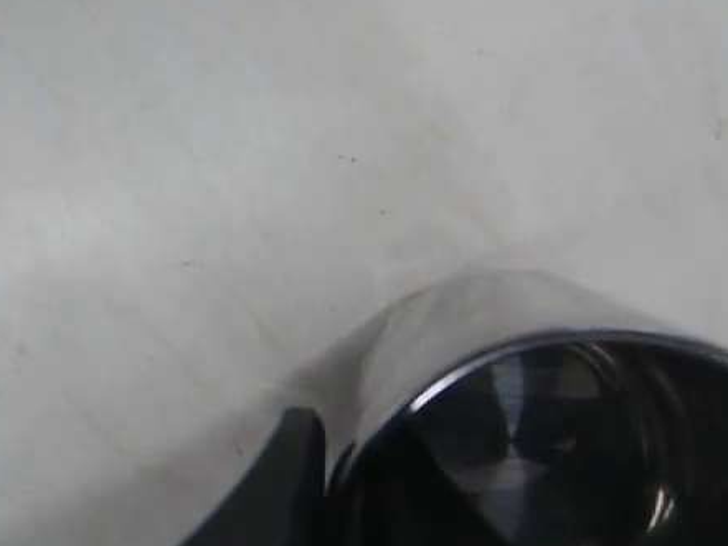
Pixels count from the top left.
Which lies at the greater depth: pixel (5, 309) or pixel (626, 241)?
Pixel (626, 241)
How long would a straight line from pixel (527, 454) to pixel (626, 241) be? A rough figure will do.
61 mm
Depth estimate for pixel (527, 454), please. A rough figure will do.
160 mm
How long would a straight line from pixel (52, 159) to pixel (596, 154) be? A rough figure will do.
120 mm
